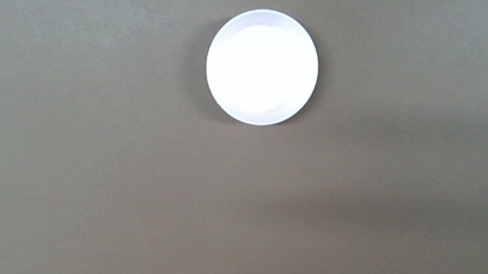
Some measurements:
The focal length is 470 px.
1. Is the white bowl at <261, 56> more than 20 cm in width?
nope
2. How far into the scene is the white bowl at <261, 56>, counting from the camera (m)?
0.535 m
